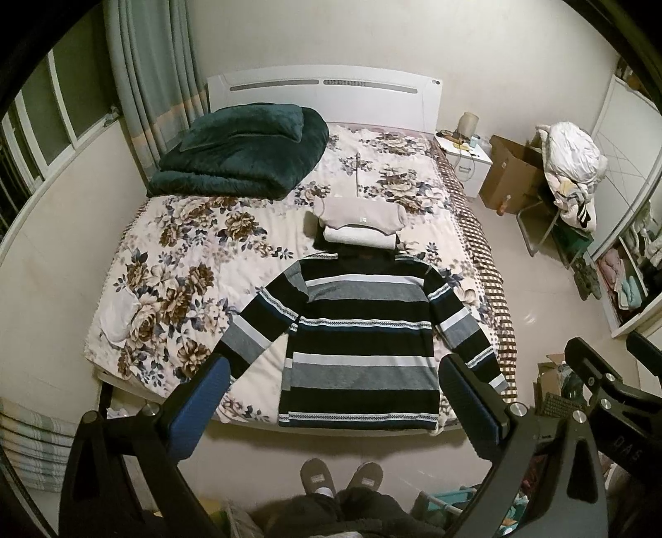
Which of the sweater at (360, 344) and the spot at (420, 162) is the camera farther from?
The spot at (420, 162).
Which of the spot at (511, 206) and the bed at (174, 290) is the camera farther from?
The spot at (511, 206).
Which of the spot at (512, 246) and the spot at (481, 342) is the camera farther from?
The spot at (512, 246).
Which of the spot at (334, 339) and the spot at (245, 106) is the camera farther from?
The spot at (245, 106).
